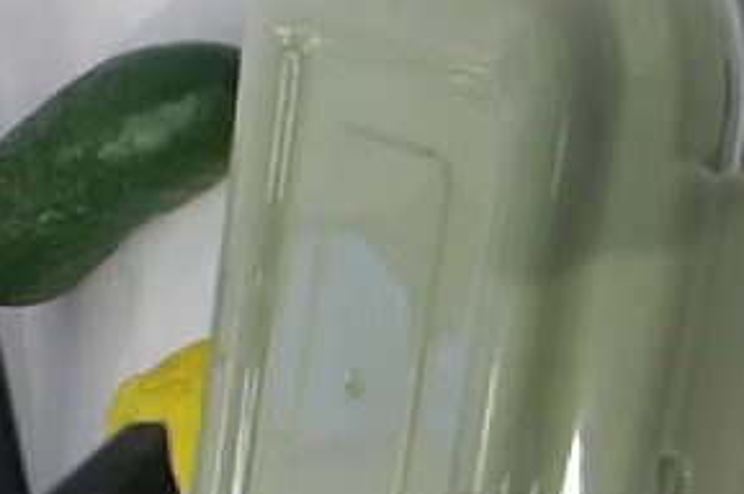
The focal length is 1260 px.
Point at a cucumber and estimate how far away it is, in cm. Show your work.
Position in the image: (132, 137)
Opposite edges: (49, 101), (140, 226)
Size in the image = √((140 − 49)² + (226 − 101)²) = 155 px
True size ≈ 3.8 cm
Depth = focal length × true size ÷ size in the image = 1260 × 3.8 ÷ 155 = 30.9 cm
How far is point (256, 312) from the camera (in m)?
0.195
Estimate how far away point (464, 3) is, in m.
0.155
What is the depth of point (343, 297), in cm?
17.8
